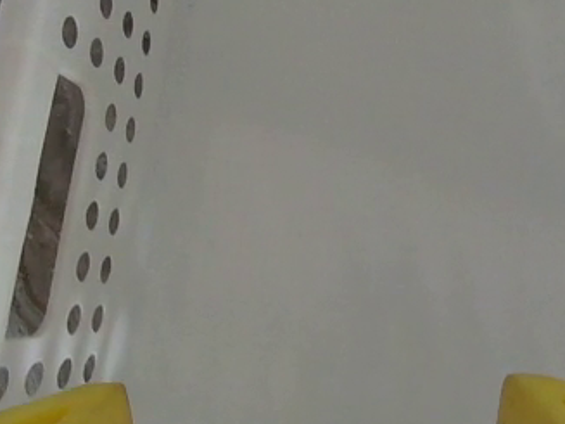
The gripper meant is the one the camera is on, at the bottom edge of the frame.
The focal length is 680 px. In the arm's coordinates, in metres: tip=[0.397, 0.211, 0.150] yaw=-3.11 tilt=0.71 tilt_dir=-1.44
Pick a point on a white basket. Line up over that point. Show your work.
White basket: at (99, 0)
Going straight down, the gripper lands at: (349, 369)
Gap right in the picture ≈ -0.066 m
Gap up in the picture ≈ 0.104 m
Picture right, in the arm's axes = (cos(yaw), sin(yaw)) = (cos(-3.11), sin(-3.11)) = (-1.000, -0.032)
Picture up, in the arm's axes = (-sin(yaw), cos(yaw)) = (0.032, -1.000)
Move = gap right × picture right + gap up × picture up = -0.066 × (-1.000, -0.032) + 0.104 × (0.032, -1.000) = (0.069, -0.102) m
Target = tip + move = (0.397, 0.211) + (0.069, -0.102) = (0.466, 0.109) m
Distance to move = √(0.069² + (-0.102)²) = 0.123 m
Lined up already (within 0.02 m)? 0.123 ≥ 0.02, so no
